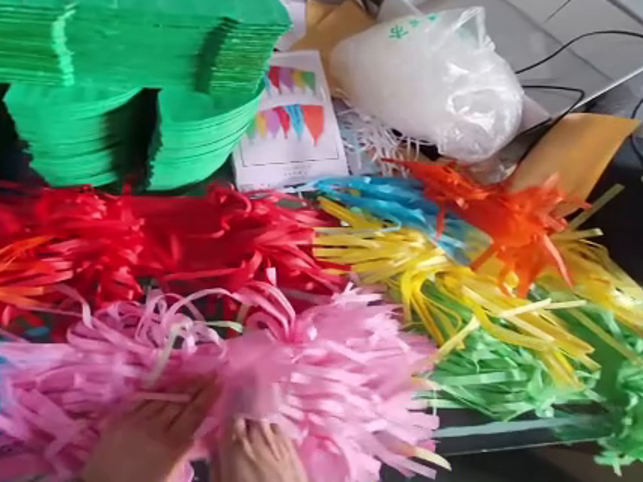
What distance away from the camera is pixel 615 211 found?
68.7 centimetres

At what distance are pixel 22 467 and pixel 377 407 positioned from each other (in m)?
0.325

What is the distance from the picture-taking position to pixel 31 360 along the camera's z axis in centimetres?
42.6

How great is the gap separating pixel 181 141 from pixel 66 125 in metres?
0.104

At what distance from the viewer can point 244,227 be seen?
1.751 feet

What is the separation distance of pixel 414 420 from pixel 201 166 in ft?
1.374

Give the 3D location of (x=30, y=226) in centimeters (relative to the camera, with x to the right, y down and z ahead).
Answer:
(-30.1, -1.8, 45.0)

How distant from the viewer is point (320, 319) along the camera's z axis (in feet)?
1.698

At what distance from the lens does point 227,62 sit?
36.1cm

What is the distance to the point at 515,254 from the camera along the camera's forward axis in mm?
648

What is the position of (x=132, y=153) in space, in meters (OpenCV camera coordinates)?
(-0.212, -0.130, 0.491)

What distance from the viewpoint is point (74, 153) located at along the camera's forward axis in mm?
429

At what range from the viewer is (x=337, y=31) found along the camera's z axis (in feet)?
2.209

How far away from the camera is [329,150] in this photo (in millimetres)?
612

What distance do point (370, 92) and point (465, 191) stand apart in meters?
0.217

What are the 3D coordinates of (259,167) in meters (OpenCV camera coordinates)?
(-0.080, -0.124, 0.583)

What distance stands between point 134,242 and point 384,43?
0.470 m
